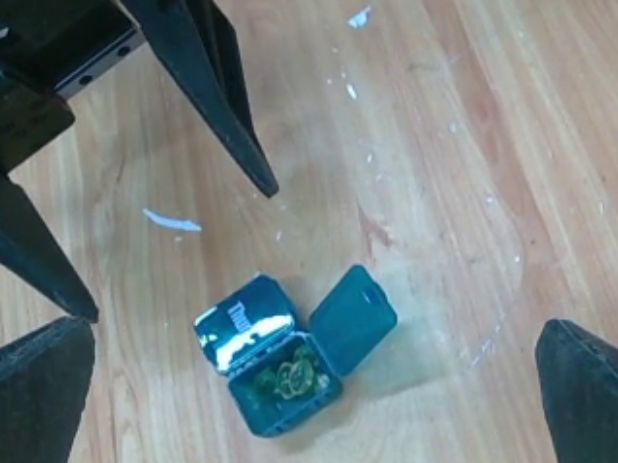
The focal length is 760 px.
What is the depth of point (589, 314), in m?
0.299
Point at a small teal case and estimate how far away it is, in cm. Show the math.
Pixel: (283, 370)
Opposite edges: (258, 275), (339, 393)
Span in pixels = √((339 - 258)² + (393 - 275)²) = 143 px
Real span ≈ 5.9 cm
Distance from the camera = focal length · real span / span in pixels = 760 · 5.9 / 143 = 31.4 cm
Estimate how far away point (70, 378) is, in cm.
14.1
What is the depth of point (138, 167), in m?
0.377
